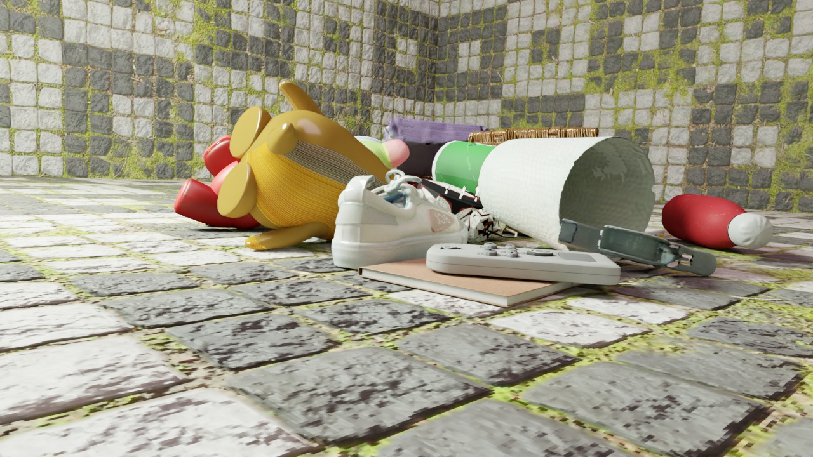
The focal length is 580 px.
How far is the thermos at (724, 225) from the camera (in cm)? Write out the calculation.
Edges: (662, 212), (772, 234)
True size across the line of sight ≈ 15.9 cm
Size in pixels = √((772 − 662)² + (234 − 212)²) = 112 px
Depth = focal length × true size / size in pixels = 580 × 15.9 / 112 = 82.3 cm
